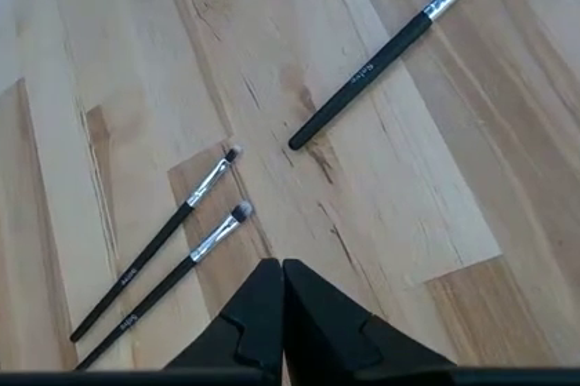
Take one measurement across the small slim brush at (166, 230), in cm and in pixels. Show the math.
True size ~ 14.5 cm
Edges: (72, 341), (239, 146)
Apparent size = sqrt((239 - 72)**2 + (341 - 146)**2) = 257 px
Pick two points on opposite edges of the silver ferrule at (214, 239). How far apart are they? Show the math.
True size ~ 3.0 cm
Edges: (194, 260), (235, 219)
Apparent size = sqrt((235 - 194)**2 + (260 - 219)**2) = 58 px
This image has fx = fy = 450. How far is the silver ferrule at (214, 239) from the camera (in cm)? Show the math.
Distance from the camera = focal length * true size / apparent size = 450 * 3.0 / 58 = 23.3 cm
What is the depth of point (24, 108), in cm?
30.5
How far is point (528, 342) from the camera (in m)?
0.165
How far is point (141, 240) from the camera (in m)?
0.246
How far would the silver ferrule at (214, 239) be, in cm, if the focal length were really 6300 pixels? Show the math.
Distance from the camera = focal length * true size / apparent size = 6300 * 3.0 / 58 = 325.9 cm
